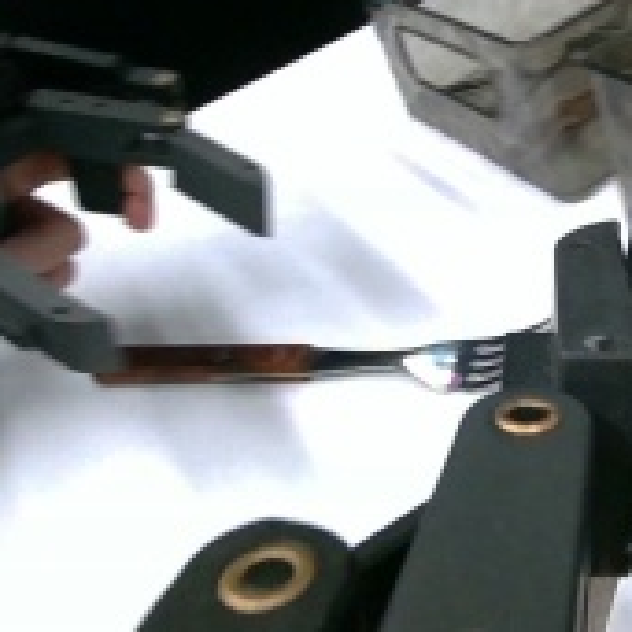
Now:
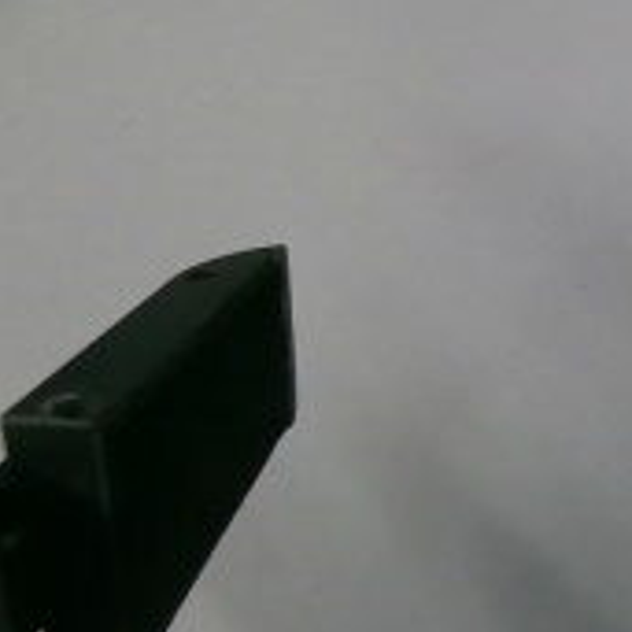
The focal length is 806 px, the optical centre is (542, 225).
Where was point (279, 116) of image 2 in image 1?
out of view
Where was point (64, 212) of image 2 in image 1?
out of view
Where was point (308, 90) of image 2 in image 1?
hidden
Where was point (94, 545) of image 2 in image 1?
on the gripper
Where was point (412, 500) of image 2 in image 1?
out of view
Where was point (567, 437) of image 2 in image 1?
out of view
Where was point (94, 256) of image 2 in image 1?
out of view
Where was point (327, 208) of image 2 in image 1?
out of view
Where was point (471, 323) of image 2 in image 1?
out of view
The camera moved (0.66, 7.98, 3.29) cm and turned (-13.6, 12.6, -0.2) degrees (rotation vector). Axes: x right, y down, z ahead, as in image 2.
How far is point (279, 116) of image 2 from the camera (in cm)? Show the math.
Same point in image 1: out of view, so can't triangulate
Estimated depth ≈ 18.3 cm
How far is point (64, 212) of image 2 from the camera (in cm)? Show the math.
Same point in image 1: out of view, so can't triangulate
Estimated depth ≈ 17.2 cm
